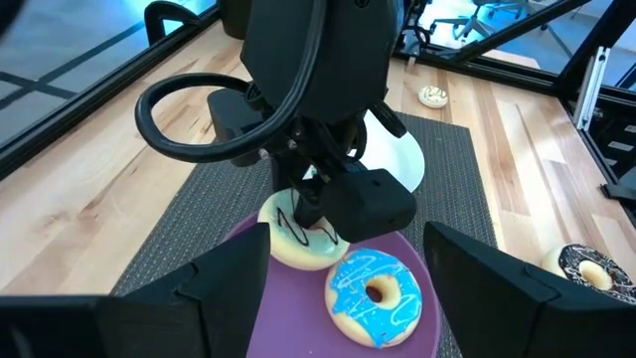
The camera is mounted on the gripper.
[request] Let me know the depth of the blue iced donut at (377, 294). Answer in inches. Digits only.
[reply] 10.9
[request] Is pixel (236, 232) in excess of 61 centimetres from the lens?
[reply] No.
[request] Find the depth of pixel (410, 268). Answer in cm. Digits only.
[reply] 29.8
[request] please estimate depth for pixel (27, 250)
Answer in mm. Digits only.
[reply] 278
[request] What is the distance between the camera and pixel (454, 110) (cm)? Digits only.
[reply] 55.9
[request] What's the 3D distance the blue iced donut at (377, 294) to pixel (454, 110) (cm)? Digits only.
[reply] 40.3
